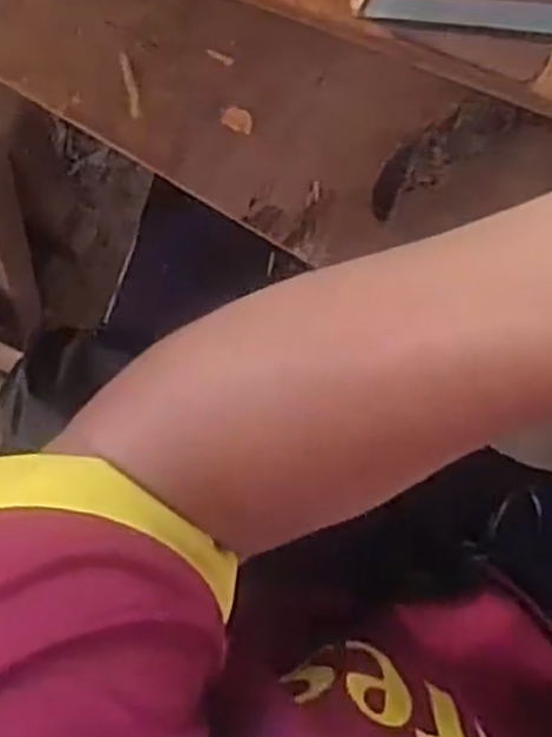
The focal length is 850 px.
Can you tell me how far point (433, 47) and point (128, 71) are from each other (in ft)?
0.346

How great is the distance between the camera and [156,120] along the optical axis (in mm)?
286

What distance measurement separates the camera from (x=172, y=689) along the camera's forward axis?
23.3 cm

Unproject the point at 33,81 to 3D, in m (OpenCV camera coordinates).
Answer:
(-0.086, -0.101, 0.282)

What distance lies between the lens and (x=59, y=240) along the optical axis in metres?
0.913

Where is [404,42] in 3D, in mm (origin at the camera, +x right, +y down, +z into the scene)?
(43, -109, 269)

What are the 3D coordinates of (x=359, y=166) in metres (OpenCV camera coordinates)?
(0.030, -0.073, 0.296)

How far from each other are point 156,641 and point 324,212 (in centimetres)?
14.8

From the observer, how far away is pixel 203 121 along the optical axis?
0.945 ft

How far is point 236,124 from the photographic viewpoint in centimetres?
28.8

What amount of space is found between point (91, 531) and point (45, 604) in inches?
0.93

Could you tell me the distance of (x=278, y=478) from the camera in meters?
0.234

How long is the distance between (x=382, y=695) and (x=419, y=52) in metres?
0.211

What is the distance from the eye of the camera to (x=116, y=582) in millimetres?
235

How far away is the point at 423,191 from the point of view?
29.9 cm

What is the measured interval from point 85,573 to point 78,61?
0.167 meters

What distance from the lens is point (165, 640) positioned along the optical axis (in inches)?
9.25
